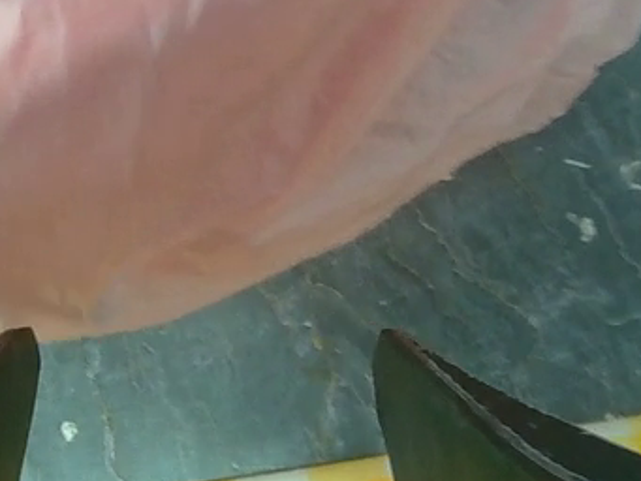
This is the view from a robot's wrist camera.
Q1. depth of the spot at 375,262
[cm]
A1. Its depth is about 27.3 cm.

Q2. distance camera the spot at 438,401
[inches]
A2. The spot at 438,401 sits about 4.5 in away.

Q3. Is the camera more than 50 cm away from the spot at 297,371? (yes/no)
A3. No

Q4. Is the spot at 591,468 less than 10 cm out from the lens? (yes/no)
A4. Yes

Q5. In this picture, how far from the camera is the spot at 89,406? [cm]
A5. Maybe 27.4 cm.

